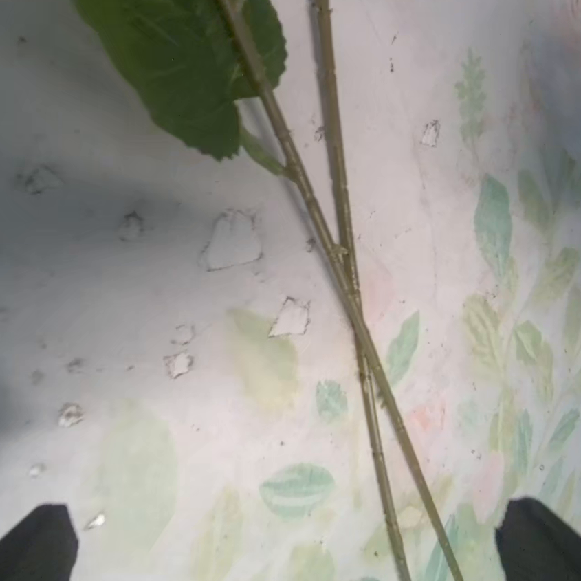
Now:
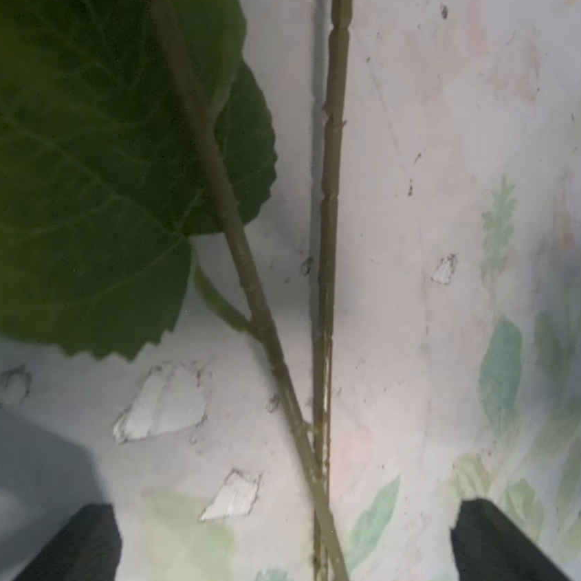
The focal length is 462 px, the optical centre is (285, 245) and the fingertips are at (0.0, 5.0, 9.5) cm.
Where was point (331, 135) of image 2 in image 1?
[322, 22]
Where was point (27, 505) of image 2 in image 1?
[151, 312]
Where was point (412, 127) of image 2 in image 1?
[386, 14]
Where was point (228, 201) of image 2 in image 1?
[259, 67]
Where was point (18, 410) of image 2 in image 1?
[137, 243]
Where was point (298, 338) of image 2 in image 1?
[321, 190]
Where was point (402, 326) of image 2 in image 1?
[402, 182]
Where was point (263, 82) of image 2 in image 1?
out of view
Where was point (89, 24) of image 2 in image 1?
out of view
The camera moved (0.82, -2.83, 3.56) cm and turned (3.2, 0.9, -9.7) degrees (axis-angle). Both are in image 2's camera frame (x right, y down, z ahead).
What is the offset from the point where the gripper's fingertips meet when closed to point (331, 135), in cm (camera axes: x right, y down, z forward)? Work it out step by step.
Match in image 1: (322, 22)
Lens distortion: small, but non-square pixels can throw off triangulation
Depth: about 11.1 cm
Right of the camera = (x - centre x) * depth / focal length = (331 - 285) * 11.1 / 462 = 1.1 cm
Down from the camera = (y - centre y) * depth / focal length = (135 - 245) * 11.1 / 462 = -2.6 cm
Offset = (right, down, depth) - fingertips = (1.1, -2.6, 11.1) - (0.0, 5.0, 9.5) = (1.1, -7.6, 1.6) cm
Is that point where the fingertips would close? no
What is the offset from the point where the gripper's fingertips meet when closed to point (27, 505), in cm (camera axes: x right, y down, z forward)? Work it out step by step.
Match in image 1: (151, 312)
Lens distortion: small
With the camera's turn undone = (151, 312) rotated by (-3.2, -0.9, 9.7) degrees = (130, 314)
Parallax in y = 314 - 505 = -191 px
Pixels from centre = 314 - 245 = 69 px
Depth = (focal length * move down - pixels from centre * move ahead) / parallax = (462 * (-2.83) - 69 * 3.56) / (-191) = (-1307.46 - 245.64) / (-191) = -1553.1 / (-191) = 8.1 cm
Right of the camera: about -4.6 cm
Down from the camera: about 4.3 cm
Offset = (right, down, depth) - fingertips = (-4.6, 4.3, 8.1) - (0.0, 5.0, 9.5) = (-4.6, -0.7, -1.4) cm
Is that point where the fingertips would close? maybe
